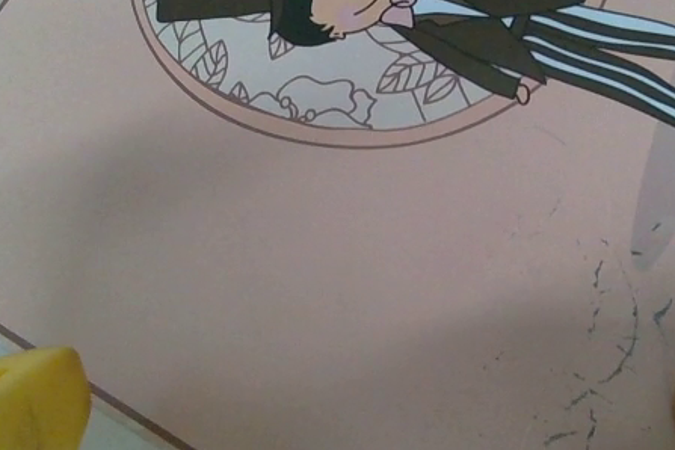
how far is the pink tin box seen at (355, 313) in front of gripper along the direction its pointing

About 18 millimeters along the axis.

